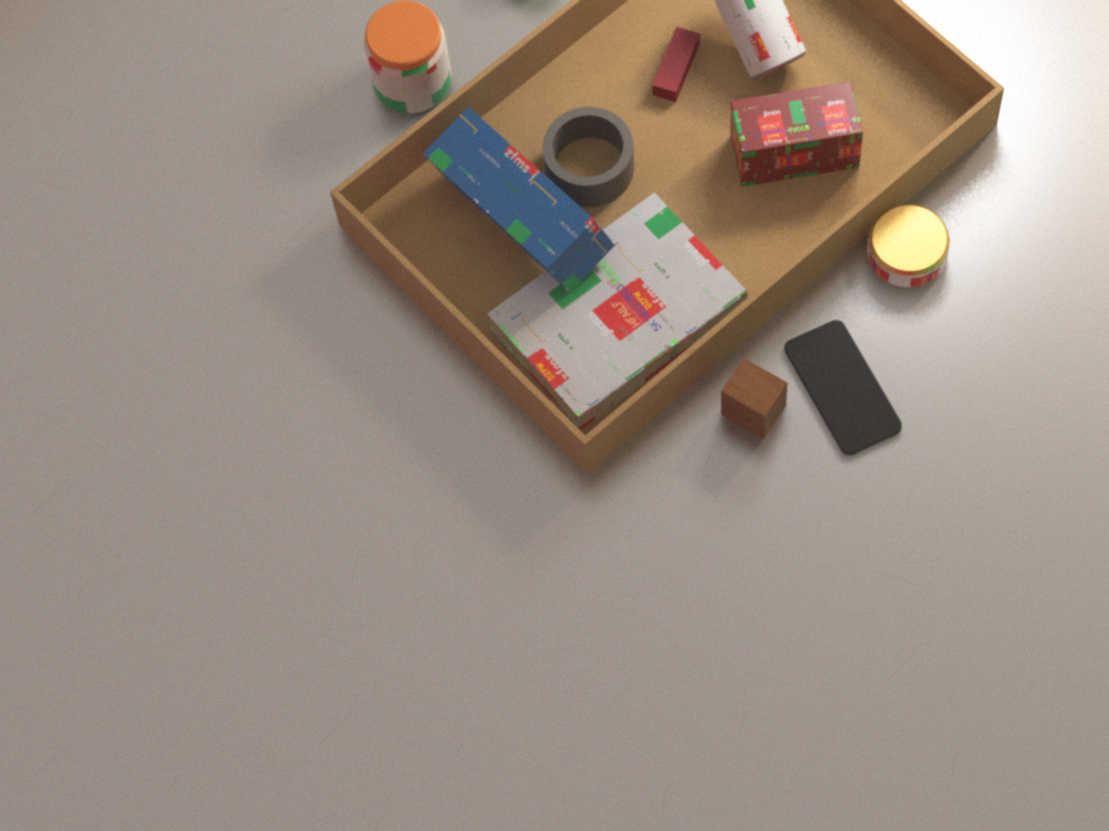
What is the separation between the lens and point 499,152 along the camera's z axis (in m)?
2.730

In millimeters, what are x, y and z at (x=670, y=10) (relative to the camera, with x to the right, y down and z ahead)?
(129, -451, 2900)

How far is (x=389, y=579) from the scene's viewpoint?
8.668 ft

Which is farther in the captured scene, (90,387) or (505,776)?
(90,387)

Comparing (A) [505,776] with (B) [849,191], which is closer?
(A) [505,776]

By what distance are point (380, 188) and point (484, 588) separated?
0.469 meters

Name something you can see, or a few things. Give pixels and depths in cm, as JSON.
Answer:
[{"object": "box", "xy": [796, 134], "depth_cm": 274.0}, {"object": "jar", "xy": [408, 56], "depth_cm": 277.8}]

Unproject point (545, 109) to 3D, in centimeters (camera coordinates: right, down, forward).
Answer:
(-1.0, -33.6, 285.6)

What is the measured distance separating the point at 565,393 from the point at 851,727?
449 mm

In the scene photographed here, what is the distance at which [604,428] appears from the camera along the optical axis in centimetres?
261.9

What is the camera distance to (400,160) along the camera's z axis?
2.793 metres

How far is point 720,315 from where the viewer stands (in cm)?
271.2

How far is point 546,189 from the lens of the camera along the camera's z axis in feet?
8.842

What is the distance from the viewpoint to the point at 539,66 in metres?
2.867

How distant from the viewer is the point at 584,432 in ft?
8.838

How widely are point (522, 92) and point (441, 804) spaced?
2.648 ft

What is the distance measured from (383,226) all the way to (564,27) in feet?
0.974
